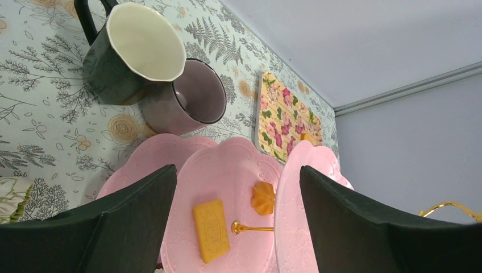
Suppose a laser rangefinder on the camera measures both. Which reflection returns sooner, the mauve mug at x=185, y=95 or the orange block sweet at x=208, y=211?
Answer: the orange block sweet
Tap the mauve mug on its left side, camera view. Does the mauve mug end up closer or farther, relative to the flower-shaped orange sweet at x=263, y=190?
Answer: closer
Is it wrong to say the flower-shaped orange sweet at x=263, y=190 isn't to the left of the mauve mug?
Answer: no
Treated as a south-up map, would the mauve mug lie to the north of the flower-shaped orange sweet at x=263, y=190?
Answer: no
